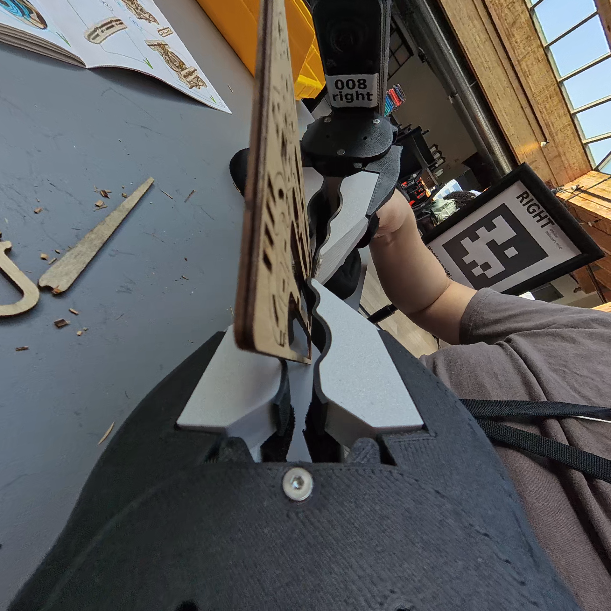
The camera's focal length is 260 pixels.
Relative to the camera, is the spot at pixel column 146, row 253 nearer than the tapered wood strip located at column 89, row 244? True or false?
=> False
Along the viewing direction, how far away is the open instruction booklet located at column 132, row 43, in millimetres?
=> 195 millimetres
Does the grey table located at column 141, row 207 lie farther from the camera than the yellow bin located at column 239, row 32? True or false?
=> False
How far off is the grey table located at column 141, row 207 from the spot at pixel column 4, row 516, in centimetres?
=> 14.0 centimetres
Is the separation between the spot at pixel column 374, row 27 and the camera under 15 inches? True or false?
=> True
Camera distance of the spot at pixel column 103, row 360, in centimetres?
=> 10.4 centimetres
